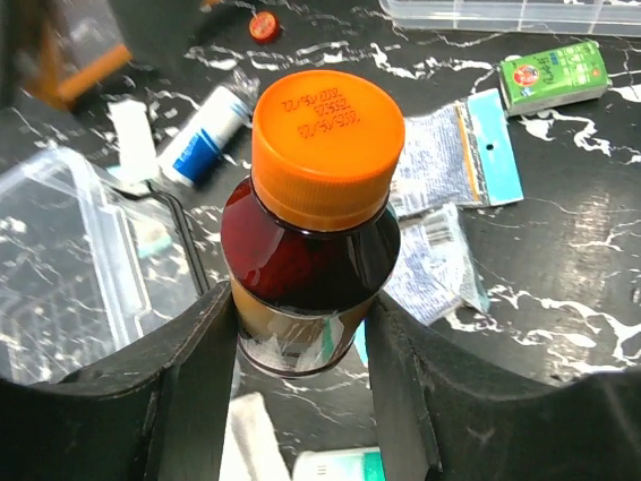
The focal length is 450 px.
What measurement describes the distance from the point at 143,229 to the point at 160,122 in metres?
0.13

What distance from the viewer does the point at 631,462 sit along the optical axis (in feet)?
0.10

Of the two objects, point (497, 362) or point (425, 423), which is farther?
point (497, 362)

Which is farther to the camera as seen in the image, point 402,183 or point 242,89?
point 242,89

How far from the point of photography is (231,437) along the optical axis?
0.29 meters

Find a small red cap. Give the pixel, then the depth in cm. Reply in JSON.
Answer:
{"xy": [261, 24], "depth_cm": 38.0}

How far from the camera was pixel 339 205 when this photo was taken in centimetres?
7.9

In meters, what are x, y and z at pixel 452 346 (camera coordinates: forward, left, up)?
(0.093, -0.027, -0.022)

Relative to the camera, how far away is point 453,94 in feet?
1.06

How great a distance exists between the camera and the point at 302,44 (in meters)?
0.37

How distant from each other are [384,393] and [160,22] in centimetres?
11.1

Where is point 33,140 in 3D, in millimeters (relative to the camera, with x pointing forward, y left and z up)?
(435, 290, 101)

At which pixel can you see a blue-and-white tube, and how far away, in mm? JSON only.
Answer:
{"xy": [207, 135], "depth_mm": 344}

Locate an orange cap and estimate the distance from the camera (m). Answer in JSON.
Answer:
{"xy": [327, 144], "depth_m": 0.077}

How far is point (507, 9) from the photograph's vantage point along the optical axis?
31.5 cm

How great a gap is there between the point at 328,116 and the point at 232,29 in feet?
1.20

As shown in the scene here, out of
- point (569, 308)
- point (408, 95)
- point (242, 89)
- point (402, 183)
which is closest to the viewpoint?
point (569, 308)

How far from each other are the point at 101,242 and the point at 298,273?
0.567 feet

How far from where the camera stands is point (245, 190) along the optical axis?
0.330 ft

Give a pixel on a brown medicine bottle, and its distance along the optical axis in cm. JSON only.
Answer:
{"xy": [313, 262], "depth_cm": 9.2}

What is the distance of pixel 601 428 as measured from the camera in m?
0.04
